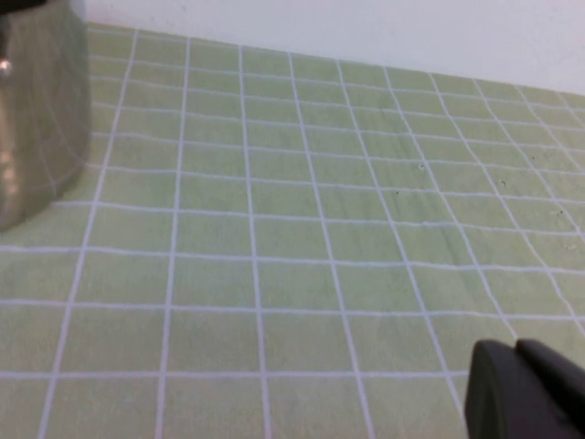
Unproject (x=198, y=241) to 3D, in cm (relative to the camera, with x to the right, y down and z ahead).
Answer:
(-5.6, 0.6, 33.4)

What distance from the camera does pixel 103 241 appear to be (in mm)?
320

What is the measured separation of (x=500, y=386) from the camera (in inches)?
3.78

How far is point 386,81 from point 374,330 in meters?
0.310

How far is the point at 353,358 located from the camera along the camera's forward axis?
0.962ft

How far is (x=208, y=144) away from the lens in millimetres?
411

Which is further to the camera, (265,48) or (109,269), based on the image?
(265,48)

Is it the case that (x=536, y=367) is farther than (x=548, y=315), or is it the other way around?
(x=548, y=315)

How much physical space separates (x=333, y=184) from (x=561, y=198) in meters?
0.192

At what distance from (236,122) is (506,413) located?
0.377m

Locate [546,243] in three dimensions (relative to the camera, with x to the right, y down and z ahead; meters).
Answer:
(0.183, 0.009, 0.400)

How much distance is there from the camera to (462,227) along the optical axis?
0.396 m

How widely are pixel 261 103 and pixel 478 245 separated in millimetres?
210

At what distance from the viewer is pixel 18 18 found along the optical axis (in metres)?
0.252

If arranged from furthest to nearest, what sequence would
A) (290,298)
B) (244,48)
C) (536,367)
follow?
(244,48), (290,298), (536,367)

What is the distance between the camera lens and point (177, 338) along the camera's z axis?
28.2 centimetres

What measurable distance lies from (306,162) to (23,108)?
0.202 m

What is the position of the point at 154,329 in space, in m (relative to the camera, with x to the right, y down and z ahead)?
(-0.069, 0.050, 0.283)

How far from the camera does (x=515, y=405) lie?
89mm

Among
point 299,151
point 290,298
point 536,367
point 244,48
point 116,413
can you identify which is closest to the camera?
point 536,367

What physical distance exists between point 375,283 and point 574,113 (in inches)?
14.34

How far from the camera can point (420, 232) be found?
0.382 m

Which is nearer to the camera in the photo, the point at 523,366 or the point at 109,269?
the point at 523,366
